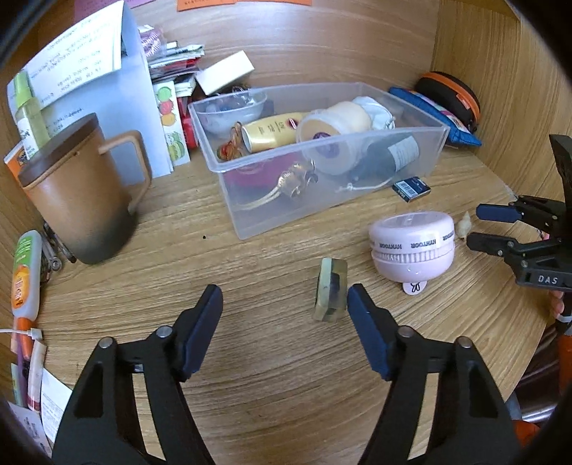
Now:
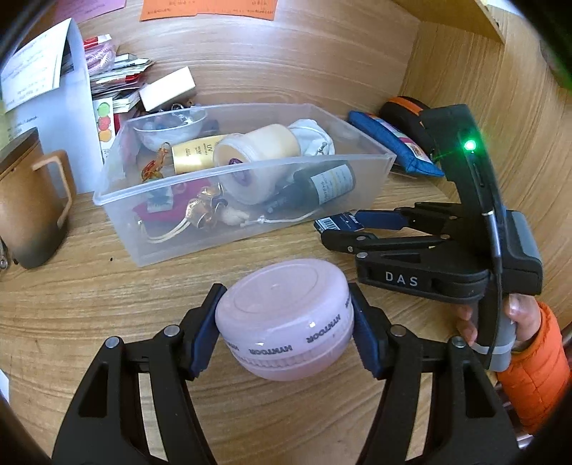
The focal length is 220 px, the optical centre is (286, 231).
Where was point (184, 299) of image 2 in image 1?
[299, 263]
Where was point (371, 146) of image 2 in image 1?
[428, 119]
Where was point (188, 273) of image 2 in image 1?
[296, 239]
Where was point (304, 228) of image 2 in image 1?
[383, 194]
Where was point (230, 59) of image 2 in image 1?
[276, 44]
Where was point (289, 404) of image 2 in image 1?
hidden
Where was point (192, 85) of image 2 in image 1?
[251, 67]
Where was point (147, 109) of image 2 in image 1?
[206, 93]
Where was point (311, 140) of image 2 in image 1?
[374, 115]
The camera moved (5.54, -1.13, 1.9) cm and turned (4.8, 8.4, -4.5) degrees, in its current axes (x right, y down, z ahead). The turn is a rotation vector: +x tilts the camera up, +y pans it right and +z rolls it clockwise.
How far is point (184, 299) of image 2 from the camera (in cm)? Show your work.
Match in image 1: (299, 263)
Lens distortion: too large to triangulate
Depth by eye ≈ 13.8 cm
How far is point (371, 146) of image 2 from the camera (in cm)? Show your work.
Match in image 1: (428, 119)
Lens distortion: too large to triangulate
Depth by eye ≈ 21.5 cm
